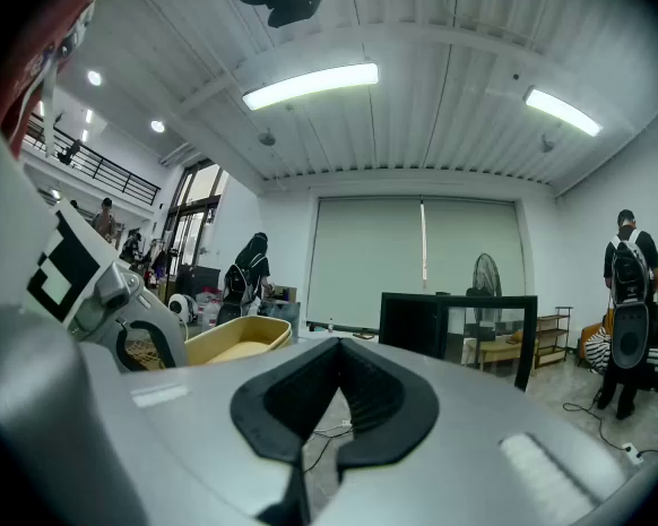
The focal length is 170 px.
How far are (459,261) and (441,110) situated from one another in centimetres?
200.7

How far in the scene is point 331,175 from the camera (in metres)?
2.601

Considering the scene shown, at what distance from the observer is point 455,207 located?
2.229m

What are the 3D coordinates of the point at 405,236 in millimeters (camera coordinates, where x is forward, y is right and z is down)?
(2405, 1152, -389)

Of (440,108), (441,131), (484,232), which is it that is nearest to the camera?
(440,108)

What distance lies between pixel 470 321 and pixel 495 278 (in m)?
1.157

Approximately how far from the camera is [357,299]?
8.123ft

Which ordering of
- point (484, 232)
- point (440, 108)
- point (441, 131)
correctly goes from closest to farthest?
1. point (440, 108)
2. point (441, 131)
3. point (484, 232)

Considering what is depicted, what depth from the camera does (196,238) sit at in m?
4.005

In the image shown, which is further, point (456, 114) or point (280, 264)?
point (280, 264)

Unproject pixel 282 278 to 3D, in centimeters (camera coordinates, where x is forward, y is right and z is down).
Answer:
(266.4, -74.3, 25.3)

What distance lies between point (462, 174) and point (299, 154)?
2559 mm

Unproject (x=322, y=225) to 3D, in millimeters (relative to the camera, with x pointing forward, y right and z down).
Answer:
(2825, -108, -628)

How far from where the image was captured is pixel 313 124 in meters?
1.698

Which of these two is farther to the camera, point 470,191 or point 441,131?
point 470,191

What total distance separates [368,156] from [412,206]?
3.402 ft

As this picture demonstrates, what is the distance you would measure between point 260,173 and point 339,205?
5.234 feet

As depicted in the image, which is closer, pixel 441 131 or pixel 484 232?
pixel 441 131

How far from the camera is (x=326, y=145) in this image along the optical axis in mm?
2043

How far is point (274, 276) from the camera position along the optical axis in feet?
8.887

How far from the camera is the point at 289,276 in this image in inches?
103.64

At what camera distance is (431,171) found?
215.3cm

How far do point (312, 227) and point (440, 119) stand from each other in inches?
91.91
